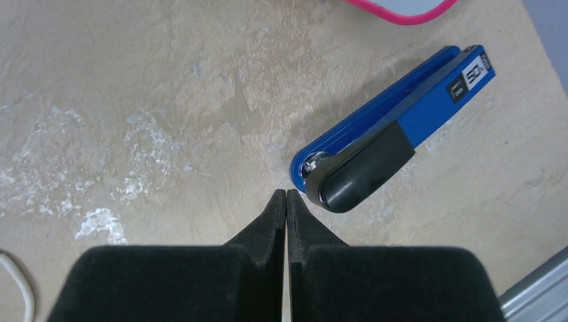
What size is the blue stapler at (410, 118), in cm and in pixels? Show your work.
Actual size ≈ 14.6 cm
Edges: (306, 193), (490, 62)
Size in pixels = √((490 − 306)² + (193 − 62)²) = 226 px
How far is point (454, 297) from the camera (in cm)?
3.1
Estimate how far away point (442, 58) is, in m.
0.21
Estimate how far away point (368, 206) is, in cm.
23.5
